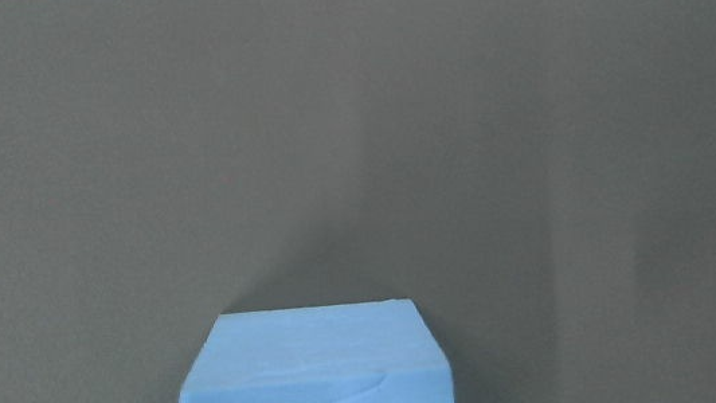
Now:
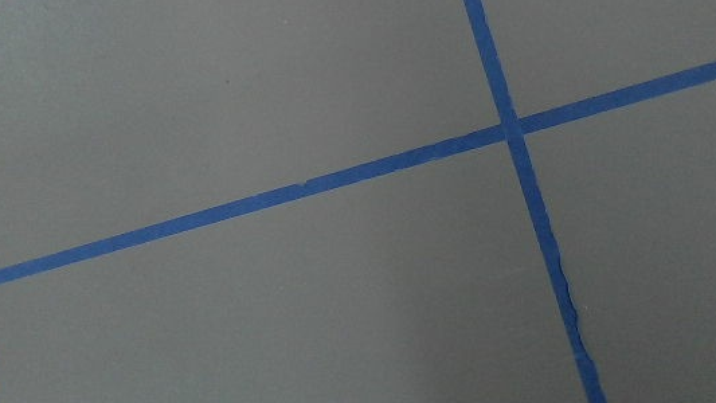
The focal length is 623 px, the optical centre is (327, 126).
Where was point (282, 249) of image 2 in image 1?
[492, 72]
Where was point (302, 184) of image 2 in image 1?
out of view
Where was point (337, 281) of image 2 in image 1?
[584, 158]
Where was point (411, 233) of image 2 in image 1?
out of view
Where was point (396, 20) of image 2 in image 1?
out of view
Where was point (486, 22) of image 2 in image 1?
out of view
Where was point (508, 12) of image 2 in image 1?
out of view
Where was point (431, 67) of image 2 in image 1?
out of view
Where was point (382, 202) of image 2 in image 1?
[706, 30]
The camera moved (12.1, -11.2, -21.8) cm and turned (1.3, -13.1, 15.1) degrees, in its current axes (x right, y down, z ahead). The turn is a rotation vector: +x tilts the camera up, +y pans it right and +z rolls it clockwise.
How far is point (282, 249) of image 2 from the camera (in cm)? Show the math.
In image 1: (492, 72)
Lens distortion: small
With the camera's turn undone = (492, 72) rotated by (-1.3, 13.1, -15.1) degrees = (634, 17)
Shift in x = 634 - 282 = 352 px
Pixels from centre = 634 - 327 = 307 px
Depth = (focal length * move right - pixels from centre * move ahead) / shift = (623 * 12.1 - 307 * (-21.8)) / 352 = (7538.3 - (-6692.6)) / 352 = 14230.9 / 352 = 40.4 cm
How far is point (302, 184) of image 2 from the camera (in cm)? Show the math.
In image 1: out of view, so can't triangulate
Estimated depth: about 40.2 cm
